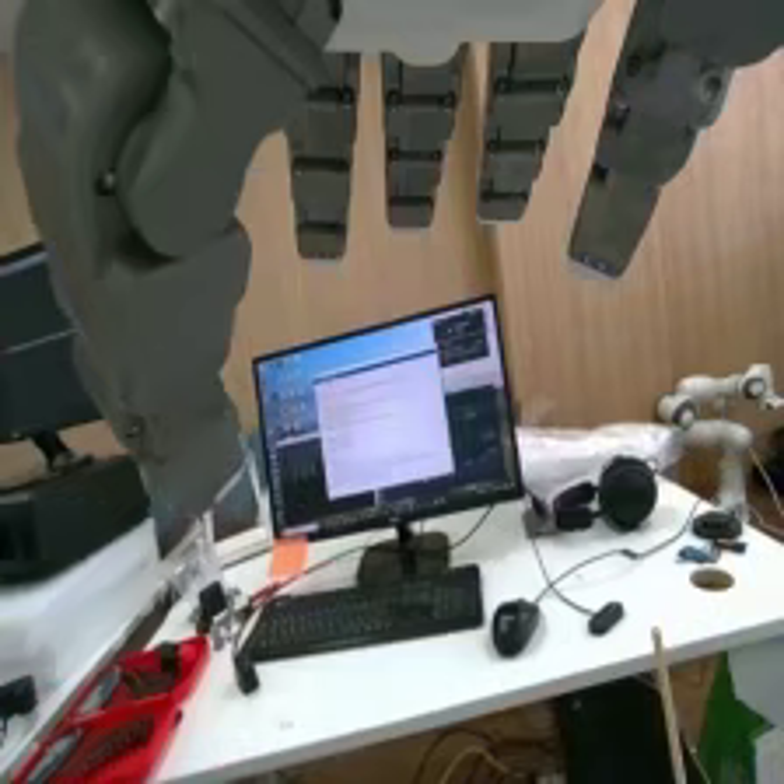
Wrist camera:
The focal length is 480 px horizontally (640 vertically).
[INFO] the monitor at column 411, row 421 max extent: 20.6 inches.
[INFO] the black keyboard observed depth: 34.9 inches.
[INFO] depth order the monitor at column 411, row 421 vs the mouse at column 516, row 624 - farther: The monitor.
